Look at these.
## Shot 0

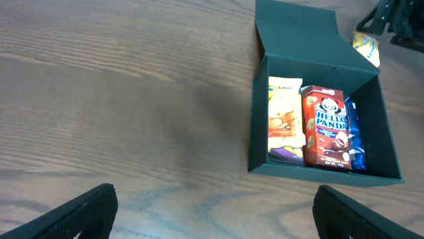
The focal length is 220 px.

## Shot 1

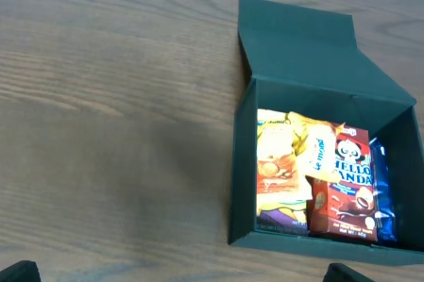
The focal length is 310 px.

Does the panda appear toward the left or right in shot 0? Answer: Right
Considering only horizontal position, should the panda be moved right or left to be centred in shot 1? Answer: Left
